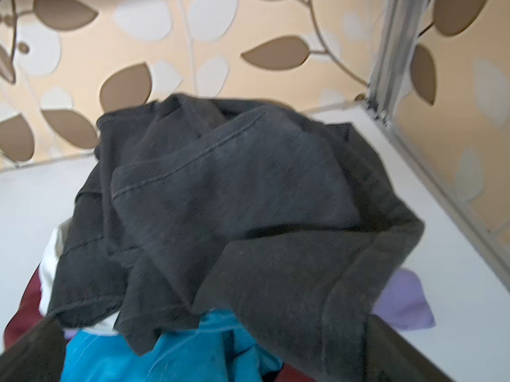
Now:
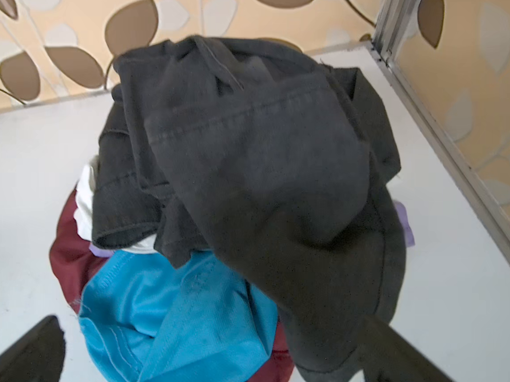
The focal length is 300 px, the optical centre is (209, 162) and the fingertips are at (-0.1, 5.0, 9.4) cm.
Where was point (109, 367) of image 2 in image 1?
out of view
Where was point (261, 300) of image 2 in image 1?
out of view
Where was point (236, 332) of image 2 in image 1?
out of view
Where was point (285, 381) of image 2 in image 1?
out of view
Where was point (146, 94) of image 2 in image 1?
[125, 152]
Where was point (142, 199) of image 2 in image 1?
[109, 268]
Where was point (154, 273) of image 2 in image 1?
[118, 361]
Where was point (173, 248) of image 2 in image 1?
[131, 326]
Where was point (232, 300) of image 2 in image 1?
out of view
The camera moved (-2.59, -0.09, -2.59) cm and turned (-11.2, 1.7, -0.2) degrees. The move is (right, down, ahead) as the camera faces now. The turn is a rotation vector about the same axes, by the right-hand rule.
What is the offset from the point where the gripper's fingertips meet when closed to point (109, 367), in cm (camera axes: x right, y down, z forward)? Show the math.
Match in image 1: out of view, so can't triangulate
Estimated depth ≈ 25.5 cm
Right of the camera ≈ -8.6 cm
Down from the camera ≈ 16.4 cm
Offset = (right, down, depth) - fingertips = (-8.6, 16.4, 25.5) - (-0.1, 5.0, 9.4) = (-8.5, 11.4, 16.1) cm
Would the fingertips close on that exact spot? no
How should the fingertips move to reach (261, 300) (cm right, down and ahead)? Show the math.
Match in image 1: out of view, so can't triangulate
Estimated depth ≈ 26.1 cm
Right of the camera ≈ 4.5 cm
Down from the camera ≈ 11.3 cm
Offset = (right, down, depth) - fingertips = (4.5, 11.3, 26.1) - (-0.1, 5.0, 9.4) = (4.6, 6.3, 16.7) cm
Would the fingertips close on that exact spot? no
